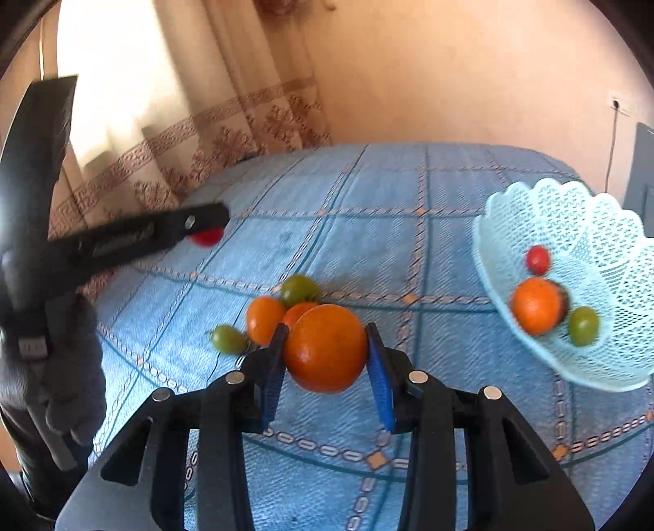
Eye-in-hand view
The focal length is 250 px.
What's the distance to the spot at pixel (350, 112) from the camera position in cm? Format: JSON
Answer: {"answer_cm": 101.0}
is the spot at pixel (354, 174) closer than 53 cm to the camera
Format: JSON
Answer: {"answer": true}
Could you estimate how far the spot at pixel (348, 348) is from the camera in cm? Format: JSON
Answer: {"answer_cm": 9.9}
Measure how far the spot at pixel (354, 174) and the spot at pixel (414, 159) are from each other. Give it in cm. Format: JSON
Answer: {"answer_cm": 11.5}
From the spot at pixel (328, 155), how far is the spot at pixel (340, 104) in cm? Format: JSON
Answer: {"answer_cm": 73.4}
